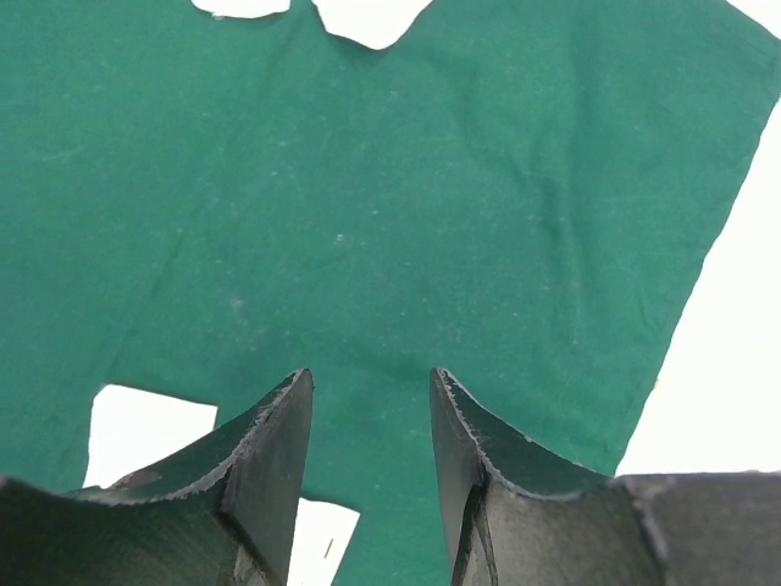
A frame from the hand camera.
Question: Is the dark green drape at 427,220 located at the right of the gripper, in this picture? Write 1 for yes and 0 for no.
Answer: 1

